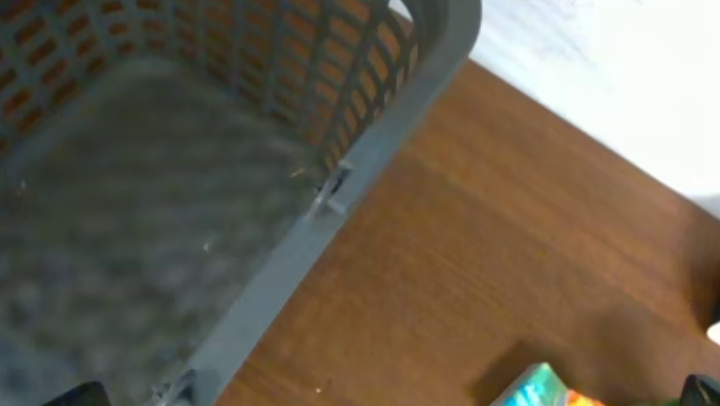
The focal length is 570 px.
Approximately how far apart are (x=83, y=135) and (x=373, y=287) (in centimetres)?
27.8

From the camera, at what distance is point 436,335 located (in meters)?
0.509

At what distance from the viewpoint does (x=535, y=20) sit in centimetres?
55.6

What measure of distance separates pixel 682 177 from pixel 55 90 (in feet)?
2.025

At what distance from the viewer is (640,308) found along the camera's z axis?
1.816 ft

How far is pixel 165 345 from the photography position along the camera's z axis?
17.34 inches

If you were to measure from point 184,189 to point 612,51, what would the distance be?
416mm

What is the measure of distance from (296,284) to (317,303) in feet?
0.922

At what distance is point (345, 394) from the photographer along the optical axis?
47.6cm

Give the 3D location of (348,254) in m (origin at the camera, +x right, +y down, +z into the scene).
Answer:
(-0.009, 0.047, 0.524)

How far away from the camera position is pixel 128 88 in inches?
20.21

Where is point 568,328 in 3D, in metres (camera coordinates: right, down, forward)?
(0.202, 0.121, 0.533)

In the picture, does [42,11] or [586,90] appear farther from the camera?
[586,90]

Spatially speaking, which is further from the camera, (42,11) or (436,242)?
(436,242)

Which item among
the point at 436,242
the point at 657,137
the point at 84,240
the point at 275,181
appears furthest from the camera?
the point at 657,137

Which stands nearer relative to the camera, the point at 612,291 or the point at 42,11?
the point at 42,11

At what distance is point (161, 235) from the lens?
0.471 metres

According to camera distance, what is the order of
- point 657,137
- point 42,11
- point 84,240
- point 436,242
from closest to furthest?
point 42,11 < point 84,240 < point 436,242 < point 657,137

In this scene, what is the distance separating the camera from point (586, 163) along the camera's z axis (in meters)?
0.612

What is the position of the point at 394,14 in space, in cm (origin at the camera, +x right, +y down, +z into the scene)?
(2.2, -11.7, 35.4)

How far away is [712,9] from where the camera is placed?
447 mm

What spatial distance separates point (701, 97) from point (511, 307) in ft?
0.882

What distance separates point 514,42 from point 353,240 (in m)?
0.272
